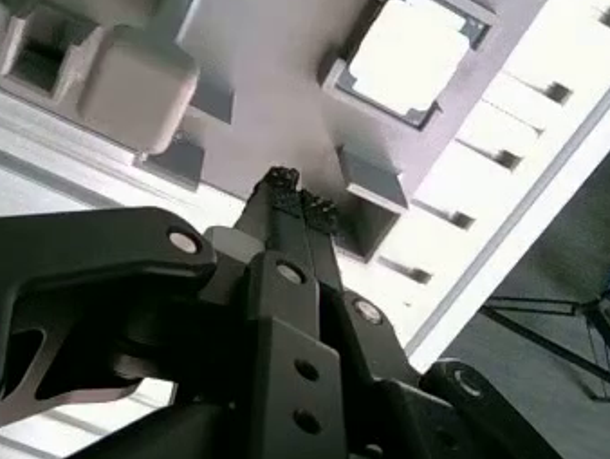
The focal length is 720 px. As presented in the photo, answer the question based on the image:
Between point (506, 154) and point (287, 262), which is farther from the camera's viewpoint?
point (506, 154)

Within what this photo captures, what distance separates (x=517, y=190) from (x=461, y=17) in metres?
0.106

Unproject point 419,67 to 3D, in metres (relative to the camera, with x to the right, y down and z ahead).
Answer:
(0.051, -0.073, 0.336)

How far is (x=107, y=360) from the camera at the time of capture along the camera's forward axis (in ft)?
0.350

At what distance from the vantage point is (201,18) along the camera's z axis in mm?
333

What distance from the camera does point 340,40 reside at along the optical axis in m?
0.343

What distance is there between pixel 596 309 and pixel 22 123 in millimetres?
1187

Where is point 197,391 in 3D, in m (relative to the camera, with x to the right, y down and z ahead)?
(-0.016, 0.025, 0.108)

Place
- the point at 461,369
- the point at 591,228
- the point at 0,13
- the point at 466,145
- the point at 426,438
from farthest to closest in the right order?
the point at 591,228 → the point at 466,145 → the point at 0,13 → the point at 461,369 → the point at 426,438

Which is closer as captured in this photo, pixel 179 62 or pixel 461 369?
pixel 461 369

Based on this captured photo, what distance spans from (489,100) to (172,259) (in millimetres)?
293

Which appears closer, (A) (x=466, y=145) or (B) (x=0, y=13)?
(B) (x=0, y=13)

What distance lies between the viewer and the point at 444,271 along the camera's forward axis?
416 mm

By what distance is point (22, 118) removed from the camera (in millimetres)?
355

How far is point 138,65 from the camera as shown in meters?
0.201

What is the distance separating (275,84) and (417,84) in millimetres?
67

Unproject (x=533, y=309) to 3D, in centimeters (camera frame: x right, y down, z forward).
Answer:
(41.3, 14.8, 135.0)

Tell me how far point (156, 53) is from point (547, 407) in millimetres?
1571

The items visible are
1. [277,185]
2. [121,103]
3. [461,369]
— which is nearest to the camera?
[461,369]

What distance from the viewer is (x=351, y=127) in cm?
36.3

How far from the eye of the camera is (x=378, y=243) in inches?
13.82

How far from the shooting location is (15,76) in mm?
302

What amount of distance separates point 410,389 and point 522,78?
0.961 feet
